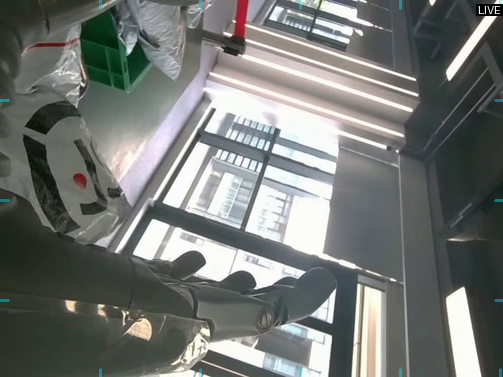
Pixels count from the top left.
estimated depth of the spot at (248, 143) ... 3.71 metres.
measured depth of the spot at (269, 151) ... 3.65 metres.
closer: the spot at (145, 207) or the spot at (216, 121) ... The spot at (145, 207).
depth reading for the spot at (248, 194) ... 3.31 metres.
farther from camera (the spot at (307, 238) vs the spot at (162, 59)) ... The spot at (307, 238).
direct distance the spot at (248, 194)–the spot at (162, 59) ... 2.78 metres.
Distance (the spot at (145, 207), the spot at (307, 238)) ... 1.46 metres.
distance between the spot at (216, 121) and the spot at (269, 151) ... 0.73 metres.
